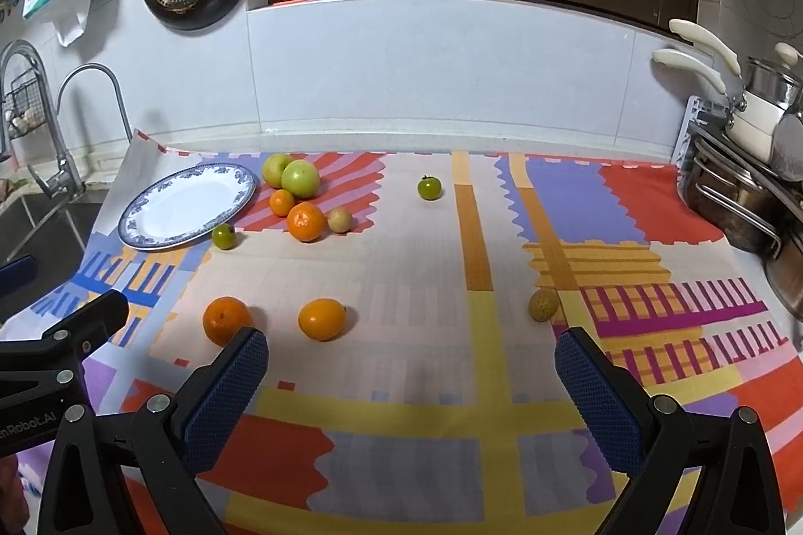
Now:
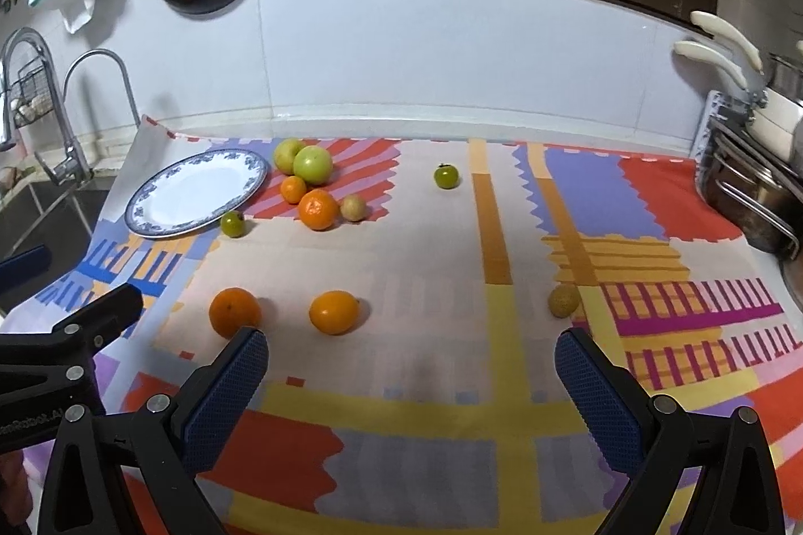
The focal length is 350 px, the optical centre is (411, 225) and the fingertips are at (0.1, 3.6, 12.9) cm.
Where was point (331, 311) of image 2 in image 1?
[319, 318]
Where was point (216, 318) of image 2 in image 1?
[210, 326]
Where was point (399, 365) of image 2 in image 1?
[386, 369]
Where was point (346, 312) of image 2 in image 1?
[333, 319]
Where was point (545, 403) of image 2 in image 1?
[526, 403]
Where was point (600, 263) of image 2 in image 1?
[580, 269]
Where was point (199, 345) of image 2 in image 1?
[194, 353]
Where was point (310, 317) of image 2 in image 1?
[299, 324]
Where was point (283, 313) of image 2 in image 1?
[274, 320]
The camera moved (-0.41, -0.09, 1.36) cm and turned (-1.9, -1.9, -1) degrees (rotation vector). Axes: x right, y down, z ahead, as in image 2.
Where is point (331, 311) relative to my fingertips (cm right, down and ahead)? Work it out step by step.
Match in image 1: (319, 318)
Lens distortion: small
Without the rotation = (319, 318) rotated by (1.9, 1.9, 1) degrees = (331, 303)
Disparity in y = 303 - 311 = -8 px, too small to triangulate
Depth by eye ~ 24.3 cm
Right of the camera ~ -5.8 cm
Down from the camera ~ 6.2 cm
Offset = (right, down, depth) - fingertips = (-5.8, 6.2, 24.3) - (0.1, 3.6, 12.9) = (-5.9, 2.6, 11.4) cm
Is that point where the fingertips would close? no
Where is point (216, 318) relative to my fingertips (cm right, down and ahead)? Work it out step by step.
Match in image 1: (210, 326)
Lens distortion: too large to triangulate
Depth by eye ~ 22.7 cm
Right of the camera ~ -14.7 cm
Down from the camera ~ 7.0 cm
Offset = (right, down, depth) - fingertips = (-14.7, 7.0, 22.7) - (0.1, 3.6, 12.9) = (-14.8, 3.4, 9.8) cm
Is that point where the fingertips would close? no
